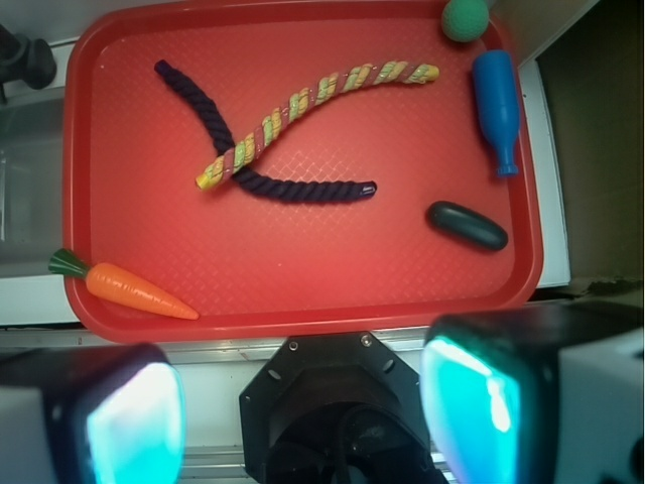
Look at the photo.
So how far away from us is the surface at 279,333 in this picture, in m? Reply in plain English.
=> Depth: 0.271 m.
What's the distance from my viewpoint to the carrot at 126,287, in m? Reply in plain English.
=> Around 0.263 m.
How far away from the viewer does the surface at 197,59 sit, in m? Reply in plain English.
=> The depth is 0.298 m.
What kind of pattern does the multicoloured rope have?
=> It has twisted, spiralling stripes in yellow, pale green and a reddish colour.
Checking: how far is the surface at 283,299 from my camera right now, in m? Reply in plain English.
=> That's 0.285 m.
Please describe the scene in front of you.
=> I'm looking down at a red tray holding two crossed ropes, an orange carrot, a blue bottle-shaped object, a green ball and a dark, smooth, rounded object. The ropes are near the middle of the tray, while the other things lie closer to its edges. Parts of my gripper, with brightly glowing bluish surfaces, show at the bottom of the view.
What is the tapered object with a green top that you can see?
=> It is a carrot, probably a toy one.
